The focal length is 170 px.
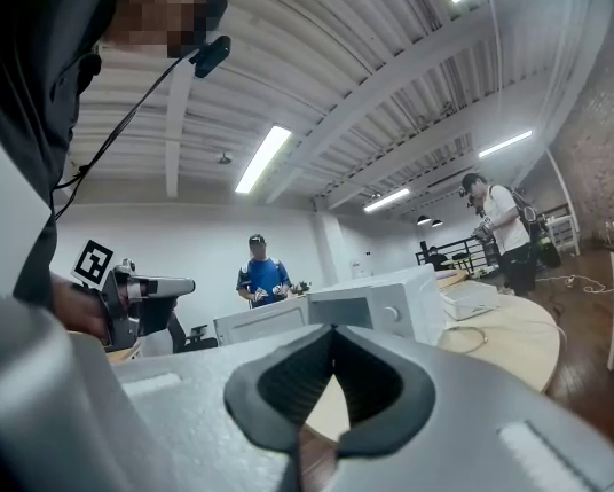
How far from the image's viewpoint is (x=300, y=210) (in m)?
3.607

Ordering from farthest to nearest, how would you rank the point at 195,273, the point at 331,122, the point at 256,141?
the point at 195,273 → the point at 256,141 → the point at 331,122

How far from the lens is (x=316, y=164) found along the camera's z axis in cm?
269.4

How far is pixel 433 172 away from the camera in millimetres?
3209

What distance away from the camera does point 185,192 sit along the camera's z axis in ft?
7.972

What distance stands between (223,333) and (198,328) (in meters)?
2.228

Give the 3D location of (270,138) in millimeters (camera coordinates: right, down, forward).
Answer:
(-334, -918, 1349)

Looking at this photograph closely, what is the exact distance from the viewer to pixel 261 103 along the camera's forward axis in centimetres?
148.0

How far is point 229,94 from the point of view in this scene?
1.296 meters

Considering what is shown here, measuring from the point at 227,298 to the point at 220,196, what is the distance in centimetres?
164.0

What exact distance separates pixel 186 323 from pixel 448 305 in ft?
9.425

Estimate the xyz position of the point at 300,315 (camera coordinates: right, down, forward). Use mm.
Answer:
(-27, 252, 604)

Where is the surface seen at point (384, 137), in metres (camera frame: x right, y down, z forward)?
(1.120, -1.657, 2.165)

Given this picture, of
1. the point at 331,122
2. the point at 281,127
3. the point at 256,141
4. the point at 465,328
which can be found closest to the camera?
the point at 465,328

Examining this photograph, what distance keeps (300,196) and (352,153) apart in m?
1.513

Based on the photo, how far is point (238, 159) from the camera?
226.5 centimetres

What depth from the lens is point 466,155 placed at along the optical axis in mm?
2502

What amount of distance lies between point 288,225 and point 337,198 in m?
1.204

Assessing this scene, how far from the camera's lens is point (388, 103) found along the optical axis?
156.9 centimetres

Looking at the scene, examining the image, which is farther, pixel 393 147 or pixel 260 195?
pixel 260 195

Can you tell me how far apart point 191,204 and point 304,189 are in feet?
6.743

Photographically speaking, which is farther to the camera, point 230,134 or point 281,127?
point 230,134
